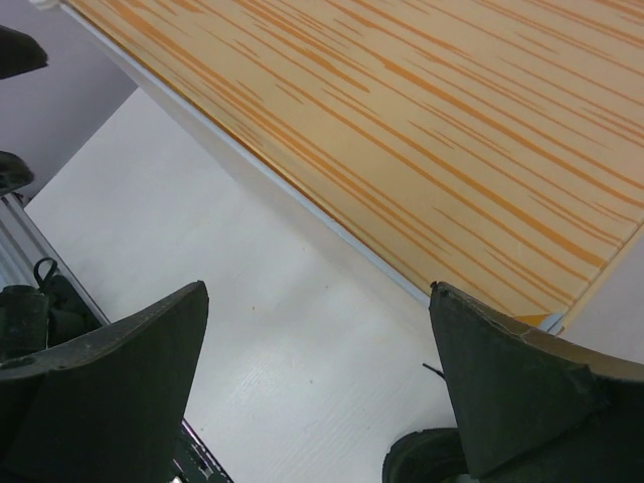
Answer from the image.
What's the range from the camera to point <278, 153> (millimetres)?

208

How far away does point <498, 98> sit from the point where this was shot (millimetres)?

187

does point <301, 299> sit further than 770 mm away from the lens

no

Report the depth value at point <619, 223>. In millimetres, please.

159

